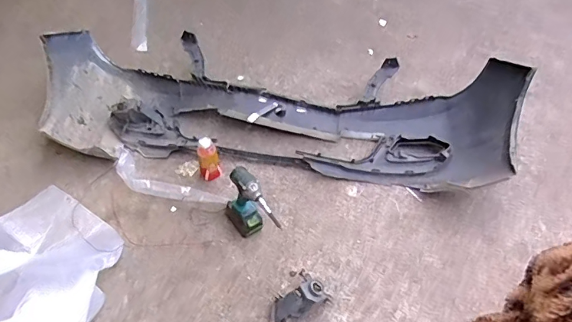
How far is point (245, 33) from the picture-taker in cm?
212.3

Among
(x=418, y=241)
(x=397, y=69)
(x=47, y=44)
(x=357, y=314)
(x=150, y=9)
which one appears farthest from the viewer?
(x=150, y=9)

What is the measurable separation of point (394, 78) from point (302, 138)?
52.5 centimetres

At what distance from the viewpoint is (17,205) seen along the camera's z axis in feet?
5.154

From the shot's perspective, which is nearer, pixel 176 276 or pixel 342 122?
pixel 176 276

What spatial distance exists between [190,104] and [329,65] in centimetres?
76.1

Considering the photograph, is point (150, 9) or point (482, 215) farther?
point (150, 9)

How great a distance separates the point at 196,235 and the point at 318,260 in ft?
1.435

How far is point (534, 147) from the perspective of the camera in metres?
1.875

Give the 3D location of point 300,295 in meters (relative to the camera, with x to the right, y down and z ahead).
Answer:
(0.044, 0.406, 1.333)

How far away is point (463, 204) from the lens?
5.466 ft

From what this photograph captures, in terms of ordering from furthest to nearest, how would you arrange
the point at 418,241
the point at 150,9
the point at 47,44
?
the point at 150,9, the point at 47,44, the point at 418,241

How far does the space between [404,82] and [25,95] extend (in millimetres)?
1810

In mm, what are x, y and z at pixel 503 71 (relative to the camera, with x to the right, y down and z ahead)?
(855, -351, 1732)

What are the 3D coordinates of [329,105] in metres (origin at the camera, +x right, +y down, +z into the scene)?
(0.196, -0.248, 1.962)

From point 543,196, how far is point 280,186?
1035 mm

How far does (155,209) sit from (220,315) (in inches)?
18.27

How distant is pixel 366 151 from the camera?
1.860 m

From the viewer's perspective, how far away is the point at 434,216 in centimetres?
163.3

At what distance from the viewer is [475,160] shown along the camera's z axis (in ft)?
5.544

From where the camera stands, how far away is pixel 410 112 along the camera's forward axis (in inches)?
74.30

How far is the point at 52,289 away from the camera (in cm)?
117.6

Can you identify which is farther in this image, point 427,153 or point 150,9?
point 150,9
